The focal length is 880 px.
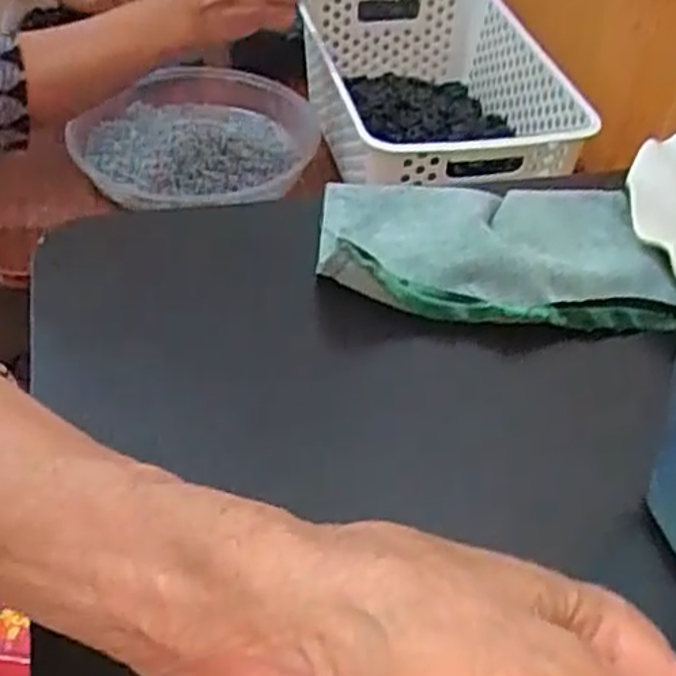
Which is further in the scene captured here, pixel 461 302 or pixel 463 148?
pixel 463 148

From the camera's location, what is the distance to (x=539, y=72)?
89.6cm

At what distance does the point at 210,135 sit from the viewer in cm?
88.3

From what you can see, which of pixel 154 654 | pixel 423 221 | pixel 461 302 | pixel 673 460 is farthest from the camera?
pixel 423 221

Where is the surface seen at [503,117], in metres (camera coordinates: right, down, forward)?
(0.174, -0.231, 0.943)

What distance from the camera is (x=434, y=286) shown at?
0.417 m

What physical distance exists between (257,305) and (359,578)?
0.281 m

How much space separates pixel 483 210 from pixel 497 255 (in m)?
0.032

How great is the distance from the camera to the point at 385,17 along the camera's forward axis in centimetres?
98.2

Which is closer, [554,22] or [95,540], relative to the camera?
[95,540]

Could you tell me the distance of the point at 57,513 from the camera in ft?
0.721

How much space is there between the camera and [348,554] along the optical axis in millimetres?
184

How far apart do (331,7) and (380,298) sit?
63.5 centimetres

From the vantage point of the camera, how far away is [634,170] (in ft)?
1.584

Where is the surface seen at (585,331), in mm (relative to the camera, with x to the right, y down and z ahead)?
(115, -3, 412)

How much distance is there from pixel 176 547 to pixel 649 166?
380 millimetres

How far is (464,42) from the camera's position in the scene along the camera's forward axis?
0.990 meters

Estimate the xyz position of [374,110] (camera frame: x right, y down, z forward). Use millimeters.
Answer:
(38, -232, 919)

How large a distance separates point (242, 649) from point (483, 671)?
0.053 metres

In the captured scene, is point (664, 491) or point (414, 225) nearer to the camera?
point (664, 491)

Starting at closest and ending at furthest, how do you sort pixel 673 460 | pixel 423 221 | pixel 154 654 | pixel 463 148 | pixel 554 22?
pixel 154 654, pixel 673 460, pixel 423 221, pixel 463 148, pixel 554 22

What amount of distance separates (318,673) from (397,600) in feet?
0.075

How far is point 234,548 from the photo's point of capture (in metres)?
0.191
